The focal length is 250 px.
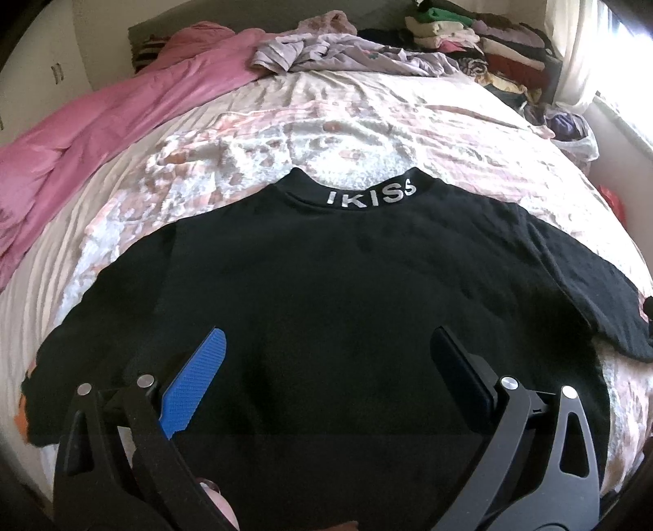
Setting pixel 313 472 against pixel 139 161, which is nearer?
pixel 313 472

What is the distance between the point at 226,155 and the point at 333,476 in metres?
0.366

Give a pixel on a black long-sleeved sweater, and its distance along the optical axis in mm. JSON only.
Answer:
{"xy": [347, 286], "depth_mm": 181}

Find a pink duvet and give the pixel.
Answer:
(101, 123)

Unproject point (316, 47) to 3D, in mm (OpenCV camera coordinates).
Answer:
(-31, -724, 627)

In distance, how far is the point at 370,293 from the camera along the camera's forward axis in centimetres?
17.7

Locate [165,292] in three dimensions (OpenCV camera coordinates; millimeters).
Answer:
(-131, 26, 175)

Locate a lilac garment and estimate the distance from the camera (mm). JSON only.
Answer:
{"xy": [347, 53], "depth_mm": 611}

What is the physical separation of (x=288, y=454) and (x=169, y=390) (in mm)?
95

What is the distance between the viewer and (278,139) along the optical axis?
329mm

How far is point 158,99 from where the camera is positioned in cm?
48.4

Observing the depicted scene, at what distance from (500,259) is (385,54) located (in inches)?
31.81

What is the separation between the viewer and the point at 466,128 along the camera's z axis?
376mm

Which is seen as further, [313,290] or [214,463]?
[313,290]

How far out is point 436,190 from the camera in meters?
0.234

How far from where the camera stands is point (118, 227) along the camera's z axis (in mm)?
257

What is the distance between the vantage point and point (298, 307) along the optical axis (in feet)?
0.568

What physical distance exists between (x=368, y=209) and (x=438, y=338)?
14.9 cm

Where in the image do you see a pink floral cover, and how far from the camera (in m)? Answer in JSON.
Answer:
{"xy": [367, 123], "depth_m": 0.340}

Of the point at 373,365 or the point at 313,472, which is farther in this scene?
the point at 373,365

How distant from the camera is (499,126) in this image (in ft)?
1.327
